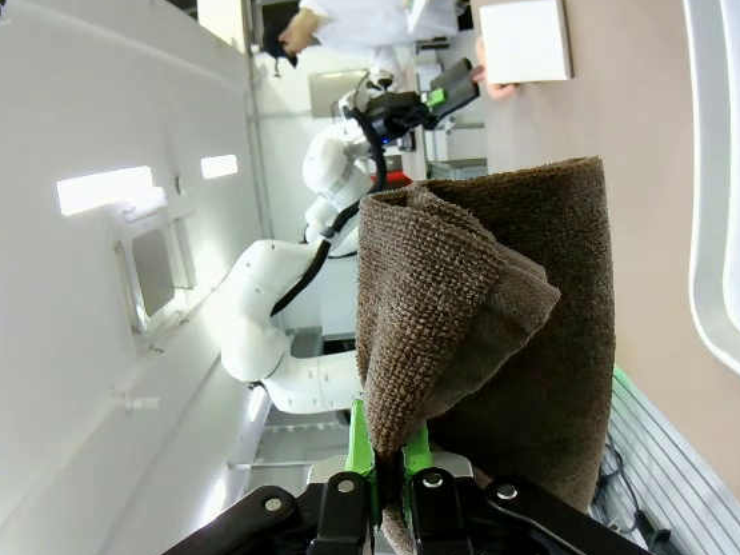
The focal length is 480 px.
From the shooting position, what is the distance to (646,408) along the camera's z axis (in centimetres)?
66.5

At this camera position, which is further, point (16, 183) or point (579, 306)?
point (16, 183)

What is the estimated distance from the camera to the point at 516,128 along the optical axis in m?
0.79

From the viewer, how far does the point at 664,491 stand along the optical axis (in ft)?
1.93

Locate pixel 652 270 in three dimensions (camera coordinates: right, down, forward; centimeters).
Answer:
(27.3, -0.8, 41.6)

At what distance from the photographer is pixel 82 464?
1.95 metres

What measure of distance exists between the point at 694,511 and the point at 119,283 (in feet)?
9.41

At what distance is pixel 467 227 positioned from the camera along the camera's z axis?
113 mm

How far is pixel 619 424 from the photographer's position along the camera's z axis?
74.8cm

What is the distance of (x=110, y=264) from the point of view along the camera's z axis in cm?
254.2

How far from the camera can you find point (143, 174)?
9.992ft

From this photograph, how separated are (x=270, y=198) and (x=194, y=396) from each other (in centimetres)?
280.2

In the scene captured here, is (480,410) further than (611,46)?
No

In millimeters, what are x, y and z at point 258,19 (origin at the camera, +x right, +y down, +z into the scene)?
(-1358, -3135, 5237)

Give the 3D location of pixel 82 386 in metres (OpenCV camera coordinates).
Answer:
(-1.446, 0.542, 2.105)

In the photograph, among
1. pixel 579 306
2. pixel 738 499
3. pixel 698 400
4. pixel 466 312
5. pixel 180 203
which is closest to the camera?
pixel 466 312

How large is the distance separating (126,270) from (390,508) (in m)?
2.96

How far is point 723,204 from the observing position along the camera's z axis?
0.920ft

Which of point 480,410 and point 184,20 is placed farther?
point 184,20

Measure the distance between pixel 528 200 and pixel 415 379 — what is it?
0.06 meters

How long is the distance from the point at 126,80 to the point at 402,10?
2.08 m

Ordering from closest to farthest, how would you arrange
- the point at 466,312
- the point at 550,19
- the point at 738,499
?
the point at 466,312, the point at 738,499, the point at 550,19

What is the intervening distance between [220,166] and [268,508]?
4824 mm
